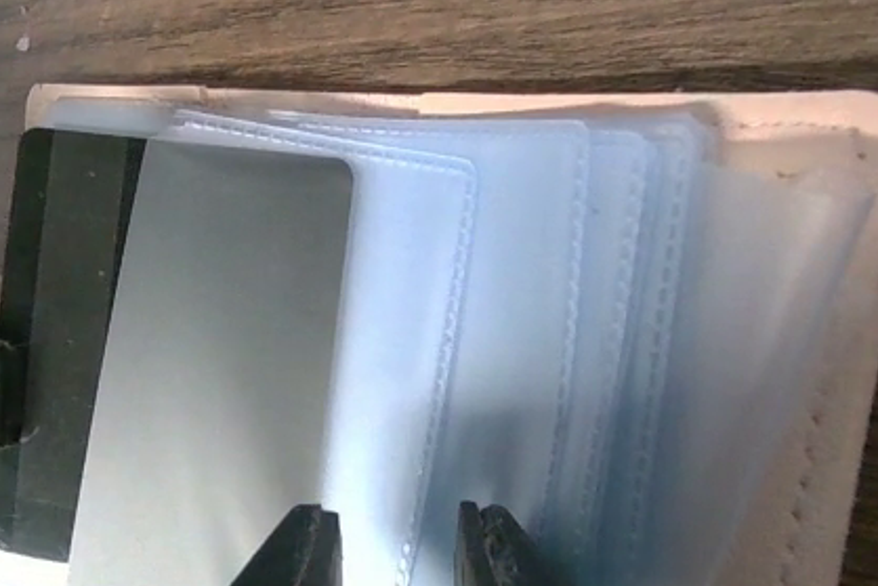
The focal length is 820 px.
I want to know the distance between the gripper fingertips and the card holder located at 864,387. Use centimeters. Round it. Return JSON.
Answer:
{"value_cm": 5}
